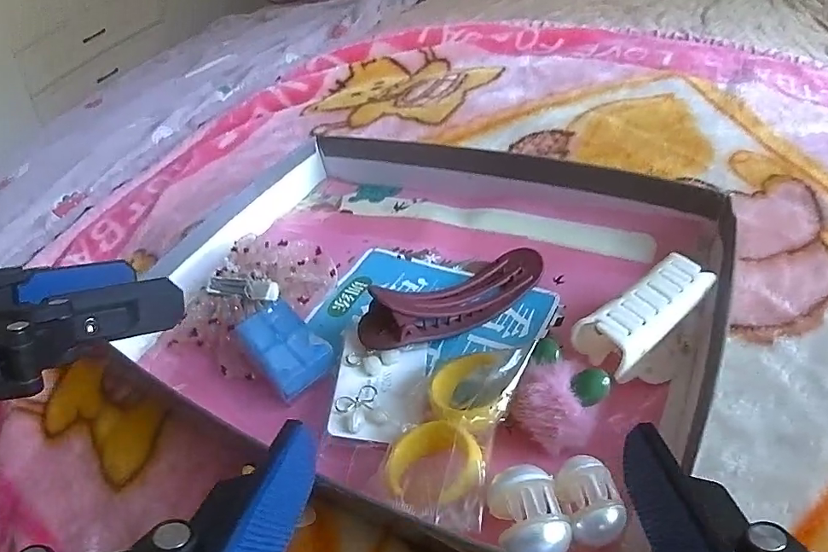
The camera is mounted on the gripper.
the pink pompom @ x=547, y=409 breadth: 34 millimeters.
